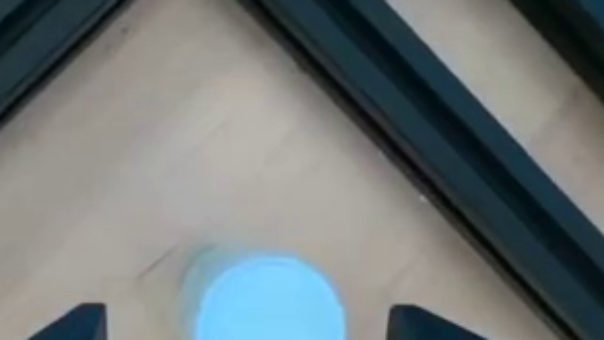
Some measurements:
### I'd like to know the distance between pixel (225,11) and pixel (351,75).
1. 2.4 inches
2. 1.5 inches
2.

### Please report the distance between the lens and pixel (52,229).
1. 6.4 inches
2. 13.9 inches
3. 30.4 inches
1.

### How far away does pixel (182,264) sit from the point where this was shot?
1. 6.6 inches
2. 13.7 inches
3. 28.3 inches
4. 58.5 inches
1.

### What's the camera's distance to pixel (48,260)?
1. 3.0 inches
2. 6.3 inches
2.

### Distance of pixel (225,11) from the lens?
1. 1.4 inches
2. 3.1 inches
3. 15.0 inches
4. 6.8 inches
4.

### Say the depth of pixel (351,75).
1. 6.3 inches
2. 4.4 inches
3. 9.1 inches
1.

